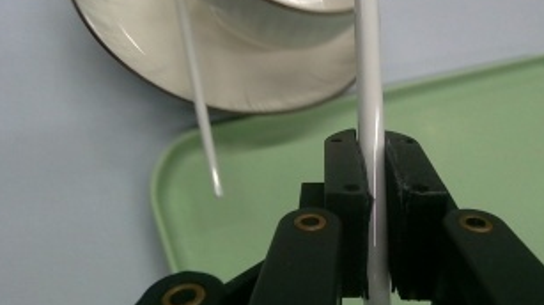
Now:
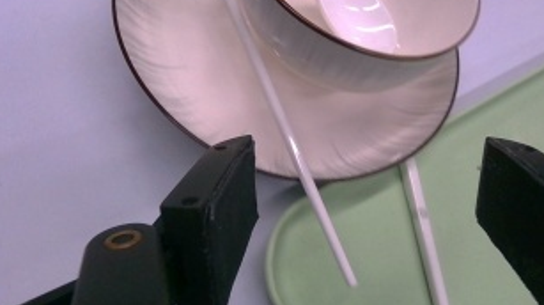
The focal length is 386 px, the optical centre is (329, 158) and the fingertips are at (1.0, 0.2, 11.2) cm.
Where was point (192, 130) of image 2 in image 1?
[116, 52]
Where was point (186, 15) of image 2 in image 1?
out of view
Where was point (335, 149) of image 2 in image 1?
[245, 95]
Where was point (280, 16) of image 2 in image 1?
out of view
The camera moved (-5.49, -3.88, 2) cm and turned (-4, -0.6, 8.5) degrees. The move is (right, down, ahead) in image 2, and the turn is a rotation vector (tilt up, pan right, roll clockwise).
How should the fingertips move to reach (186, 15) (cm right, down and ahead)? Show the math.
In image 1: out of view, so can't triangulate
Estimated depth ~ 20.3 cm
Right of the camera = (x - centre x) * depth / focal length = (186 - 329) * 20.3 / 386 = -7.5 cm
Down from the camera = (y - centre y) * depth / focal length = (15 - 158) * 20.3 / 386 = -7.5 cm
Offset = (right, down, depth) - fingertips = (-7.5, -7.5, 20.3) - (1.0, 0.2, 11.2) = (-8.5, -7.7, 9.1) cm
Would closing now pinch that exact spot? no
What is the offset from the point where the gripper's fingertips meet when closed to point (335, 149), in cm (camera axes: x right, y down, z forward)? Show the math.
In image 1: (245, 95)
Lens distortion: small
With the camera's turn undone = (245, 95) rotated by (4, 0.6, -8.5) degrees = (238, 80)
Parallax in x = 238 - 335 = -97 px
Pixels from centre = 238 - 329 = -91 px
Depth = (focal length * move right - pixels from centre * move ahead) / parallax = (386 * (-5.49) - (-91) * 2) / (-97) = (-2119.14 - (-182)) / (-97) = -1937.14 / (-97) = 20.0 cm
Right of the camera = (x - centre x) * depth / focal length = (335 - 329) * 20.0 / 386 = 0.3 cm
Down from the camera = (y - centre y) * depth / focal length = (149 - 158) * 20.0 / 386 = -0.5 cm
Offset = (right, down, depth) - fingertips = (0.3, -0.5, 20.0) - (1.0, 0.2, 11.2) = (-0.7, -0.7, 8.8) cm
Would closing now pinch that exact spot? no
